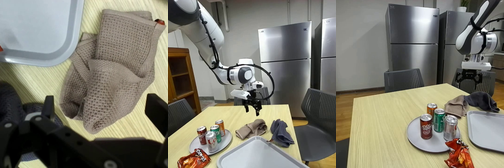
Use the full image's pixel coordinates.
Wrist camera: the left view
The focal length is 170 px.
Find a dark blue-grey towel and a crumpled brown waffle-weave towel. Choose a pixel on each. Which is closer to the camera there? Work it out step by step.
Dark blue-grey towel: pixel (8, 100), depth ≈ 28.9 cm
Crumpled brown waffle-weave towel: pixel (125, 40), depth ≈ 26.1 cm
Compare the depths: 26.1 < 28.9
Closer to the camera: crumpled brown waffle-weave towel
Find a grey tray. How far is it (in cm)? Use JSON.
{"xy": [10, 28], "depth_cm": 28.3}
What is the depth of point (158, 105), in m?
0.136
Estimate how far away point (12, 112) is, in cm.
28.2
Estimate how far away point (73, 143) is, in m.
0.082
